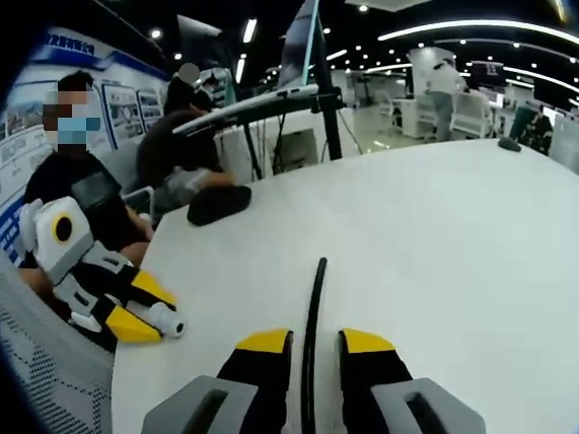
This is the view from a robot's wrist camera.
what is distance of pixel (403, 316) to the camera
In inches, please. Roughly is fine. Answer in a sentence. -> The range from the camera to pixel (403, 316) is 5 inches.
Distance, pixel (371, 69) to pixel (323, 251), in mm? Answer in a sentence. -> Between pixel (371, 69) and pixel (323, 251), the distance is 6164 millimetres.
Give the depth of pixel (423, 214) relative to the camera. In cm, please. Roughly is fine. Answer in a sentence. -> Relative to the camera, pixel (423, 214) sits at a depth of 21 centimetres.
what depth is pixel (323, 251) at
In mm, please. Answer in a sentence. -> The distance between the lens and pixel (323, 251) is 190 millimetres.
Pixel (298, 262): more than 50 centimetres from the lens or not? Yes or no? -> no
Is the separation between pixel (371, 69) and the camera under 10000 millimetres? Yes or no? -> yes
